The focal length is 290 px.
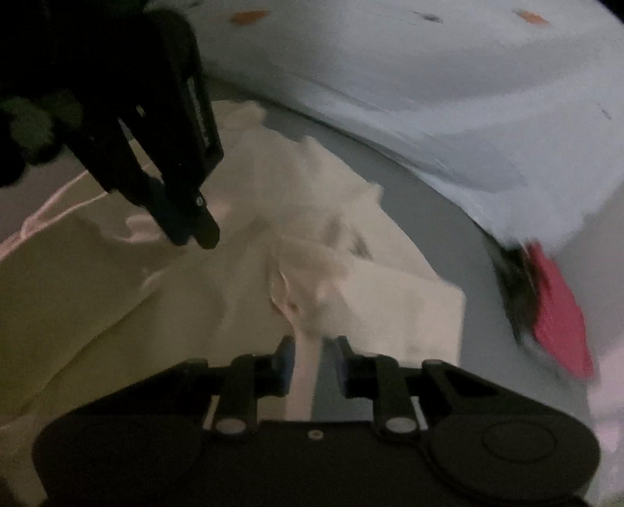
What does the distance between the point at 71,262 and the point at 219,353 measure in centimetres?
12.5

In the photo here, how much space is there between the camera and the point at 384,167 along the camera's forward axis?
45.8 centimetres

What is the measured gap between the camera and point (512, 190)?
0.522 metres

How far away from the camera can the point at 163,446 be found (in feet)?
0.143

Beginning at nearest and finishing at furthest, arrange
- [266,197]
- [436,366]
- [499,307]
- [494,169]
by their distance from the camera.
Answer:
[436,366], [266,197], [499,307], [494,169]

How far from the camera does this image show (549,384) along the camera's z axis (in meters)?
0.324

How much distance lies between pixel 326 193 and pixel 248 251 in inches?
5.43

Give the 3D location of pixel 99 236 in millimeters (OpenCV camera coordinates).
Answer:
(-161, -25, 167)

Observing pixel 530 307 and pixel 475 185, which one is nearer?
pixel 530 307

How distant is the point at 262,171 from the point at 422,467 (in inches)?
11.93

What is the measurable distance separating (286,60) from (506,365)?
23.00 inches

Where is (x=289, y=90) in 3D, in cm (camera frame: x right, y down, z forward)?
(-5.4, -33.6, 46.0)

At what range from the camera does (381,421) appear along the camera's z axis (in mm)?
57

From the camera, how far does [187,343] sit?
0.523 feet

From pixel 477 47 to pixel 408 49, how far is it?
13.0cm

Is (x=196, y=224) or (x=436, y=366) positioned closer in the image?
(x=436, y=366)

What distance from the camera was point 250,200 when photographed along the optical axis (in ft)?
0.854

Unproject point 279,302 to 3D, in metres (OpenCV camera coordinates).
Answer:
(-0.029, 0.023, 0.207)

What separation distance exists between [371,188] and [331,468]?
36.2cm

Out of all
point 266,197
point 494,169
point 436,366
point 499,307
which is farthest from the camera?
point 494,169

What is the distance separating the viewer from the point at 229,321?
0.182 metres

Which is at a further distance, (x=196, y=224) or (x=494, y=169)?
(x=494, y=169)

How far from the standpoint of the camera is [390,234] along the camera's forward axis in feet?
1.060
